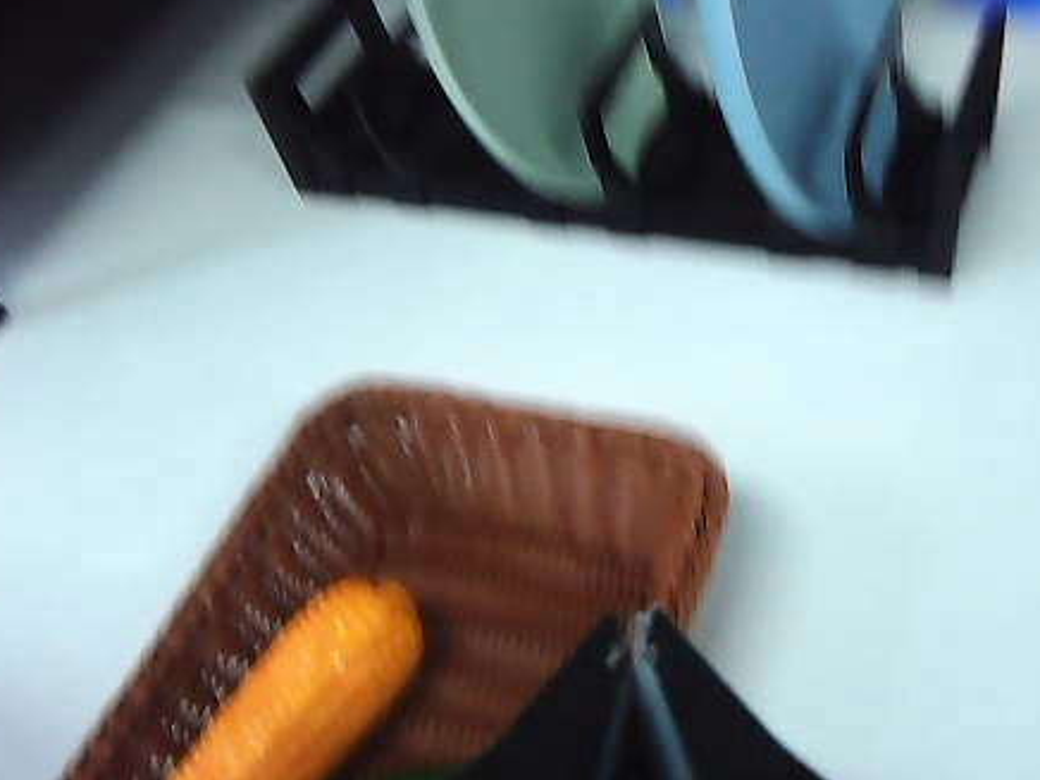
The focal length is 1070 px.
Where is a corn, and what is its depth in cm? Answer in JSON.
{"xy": [337, 666], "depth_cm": 39.3}
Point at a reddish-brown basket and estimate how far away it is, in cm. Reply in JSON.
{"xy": [528, 523], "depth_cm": 48.0}
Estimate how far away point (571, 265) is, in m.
0.613
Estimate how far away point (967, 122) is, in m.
0.518
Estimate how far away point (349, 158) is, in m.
0.664
